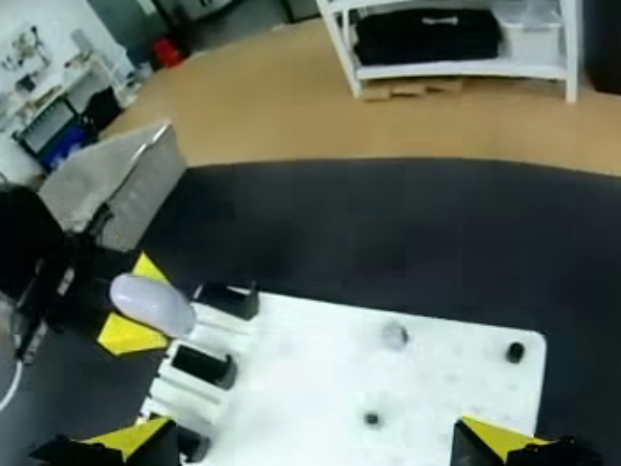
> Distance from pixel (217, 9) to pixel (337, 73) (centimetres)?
About 234.3 cm apart.
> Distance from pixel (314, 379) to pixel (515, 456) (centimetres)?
About 19.9 cm apart.
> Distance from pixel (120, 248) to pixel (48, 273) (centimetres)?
About 22.8 cm apart.
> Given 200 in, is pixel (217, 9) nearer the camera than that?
yes
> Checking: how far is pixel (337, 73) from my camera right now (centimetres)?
230.7 cm from the camera.
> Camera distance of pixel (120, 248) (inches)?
I'd say 17.4 in.
